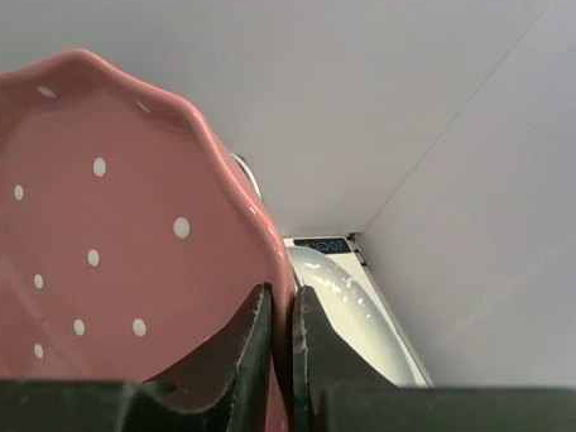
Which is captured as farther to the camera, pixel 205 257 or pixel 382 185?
pixel 382 185

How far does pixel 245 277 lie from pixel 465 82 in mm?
630

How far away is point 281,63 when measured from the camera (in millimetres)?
553

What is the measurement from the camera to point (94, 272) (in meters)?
0.190

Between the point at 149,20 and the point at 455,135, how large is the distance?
0.475m

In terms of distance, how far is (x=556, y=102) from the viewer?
2.038 ft

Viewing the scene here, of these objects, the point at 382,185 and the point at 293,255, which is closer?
the point at 293,255

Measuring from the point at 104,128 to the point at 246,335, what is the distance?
11.8 cm

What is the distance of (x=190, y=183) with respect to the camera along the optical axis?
16.5 centimetres

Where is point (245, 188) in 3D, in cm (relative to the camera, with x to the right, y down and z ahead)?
(-1.3, -0.8, 15.5)

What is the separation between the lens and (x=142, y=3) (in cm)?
44.4

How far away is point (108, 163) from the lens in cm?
18.5

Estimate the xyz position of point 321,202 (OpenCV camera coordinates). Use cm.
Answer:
(5.3, -2.0, 78.8)

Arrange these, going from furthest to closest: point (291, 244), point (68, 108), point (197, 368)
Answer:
point (291, 244) > point (68, 108) > point (197, 368)

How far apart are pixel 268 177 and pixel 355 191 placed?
17.5 cm

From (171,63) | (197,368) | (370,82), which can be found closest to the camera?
(197,368)

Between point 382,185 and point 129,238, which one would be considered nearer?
point 129,238

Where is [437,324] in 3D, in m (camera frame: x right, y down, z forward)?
(0.238, 0.172, 0.771)

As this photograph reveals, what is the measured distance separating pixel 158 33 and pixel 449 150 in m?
0.468

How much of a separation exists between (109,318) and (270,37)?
40.5 cm

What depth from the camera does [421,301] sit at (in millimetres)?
797

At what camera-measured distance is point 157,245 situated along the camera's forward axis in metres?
0.173

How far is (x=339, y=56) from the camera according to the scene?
22.64 inches
